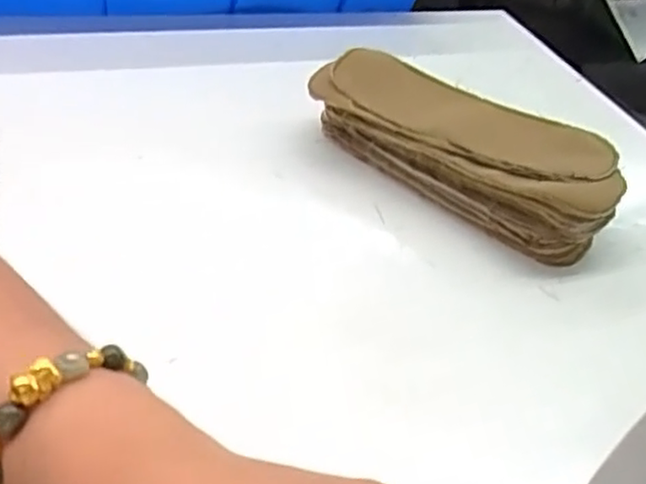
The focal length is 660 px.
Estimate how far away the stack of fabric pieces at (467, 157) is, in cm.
43.8
